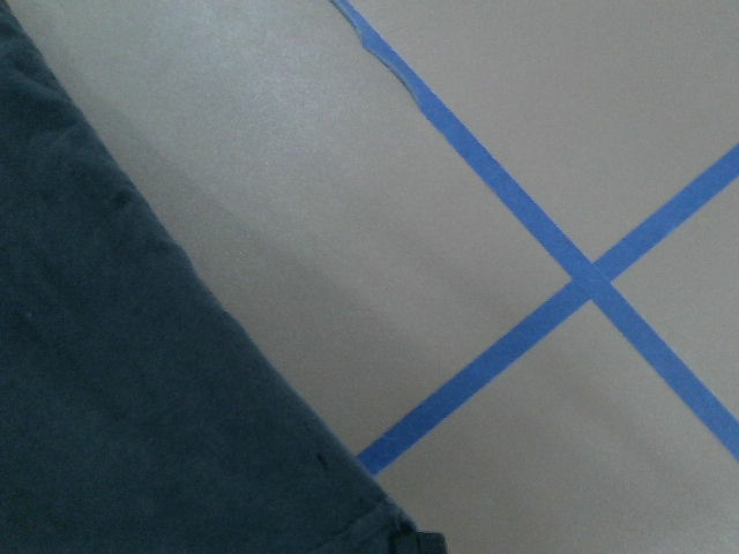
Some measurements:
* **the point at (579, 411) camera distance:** 20.2 centimeters.
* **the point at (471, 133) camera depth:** 23.1 centimeters.
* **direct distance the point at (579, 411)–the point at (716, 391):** 5.2 centimeters.
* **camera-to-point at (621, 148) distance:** 22.4 centimeters.
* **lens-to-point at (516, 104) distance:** 23.2 centimeters.
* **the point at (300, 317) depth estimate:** 21.8 centimeters.
